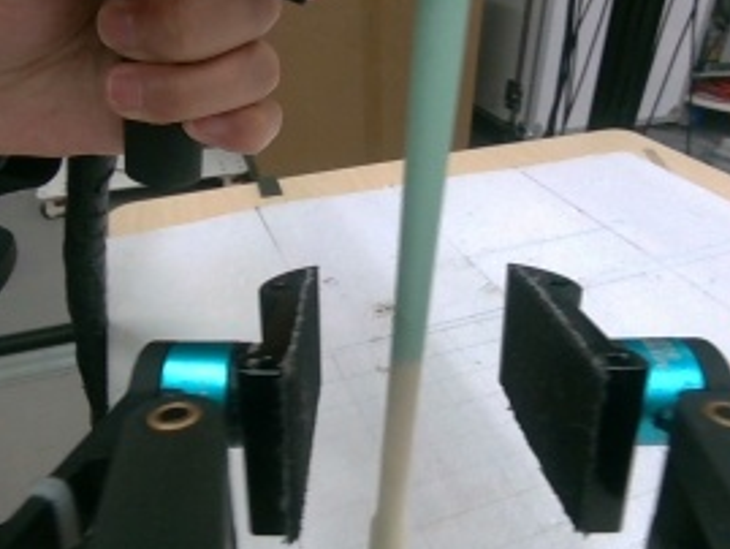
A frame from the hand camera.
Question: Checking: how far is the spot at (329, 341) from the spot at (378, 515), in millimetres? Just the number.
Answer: 127

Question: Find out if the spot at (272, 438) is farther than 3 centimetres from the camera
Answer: yes

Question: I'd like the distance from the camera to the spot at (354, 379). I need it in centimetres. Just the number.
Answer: 32.1

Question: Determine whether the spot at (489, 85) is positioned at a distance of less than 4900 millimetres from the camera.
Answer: yes

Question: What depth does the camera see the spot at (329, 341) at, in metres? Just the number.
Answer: 0.349

